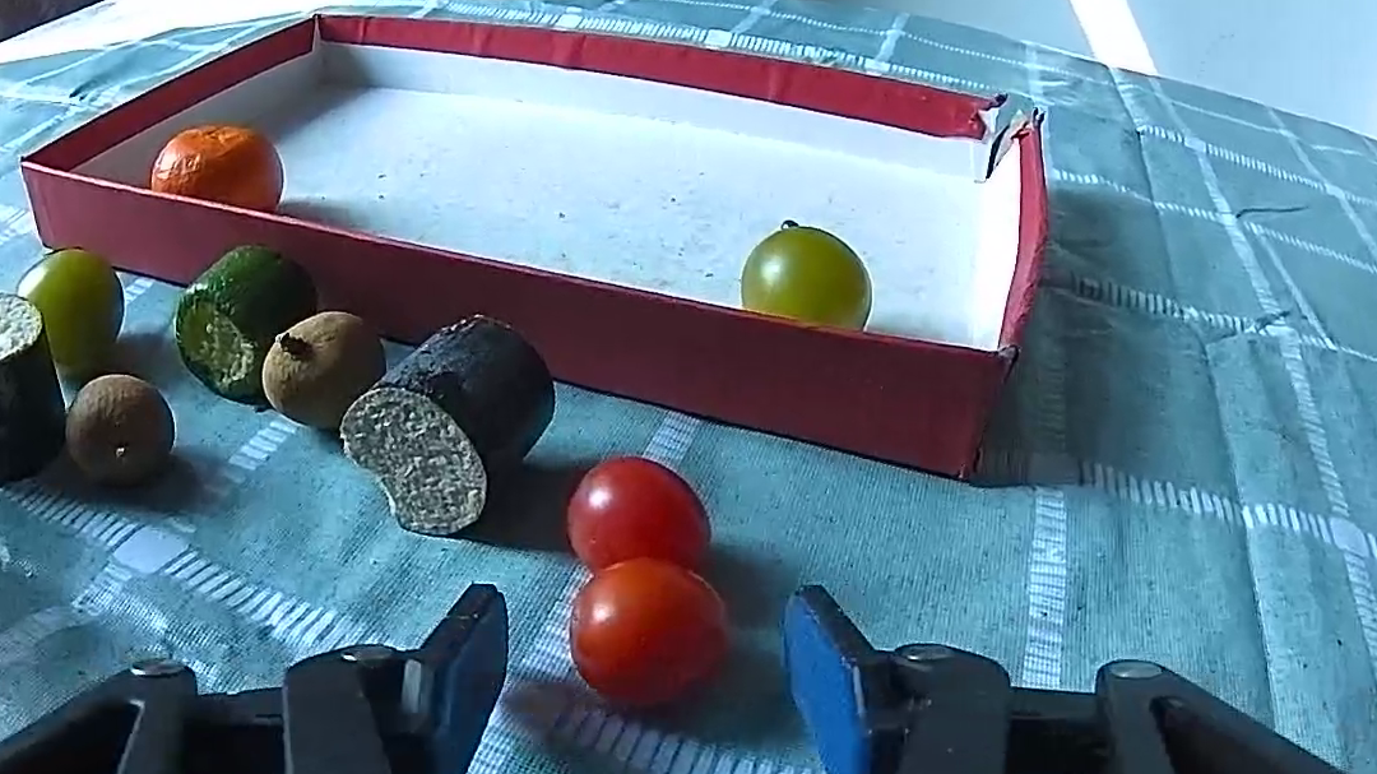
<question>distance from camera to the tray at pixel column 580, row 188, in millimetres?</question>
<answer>Maybe 333 millimetres.</answer>
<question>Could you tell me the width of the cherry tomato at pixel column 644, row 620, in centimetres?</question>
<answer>That'd be about 2.6 centimetres.</answer>
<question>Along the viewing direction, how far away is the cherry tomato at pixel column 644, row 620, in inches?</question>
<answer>6.0 inches, roughly.</answer>
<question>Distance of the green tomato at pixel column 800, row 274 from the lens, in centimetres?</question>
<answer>23.0 centimetres.</answer>
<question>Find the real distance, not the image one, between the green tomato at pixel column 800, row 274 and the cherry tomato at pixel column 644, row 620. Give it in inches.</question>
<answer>Roughly 4.2 inches in a straight line.</answer>
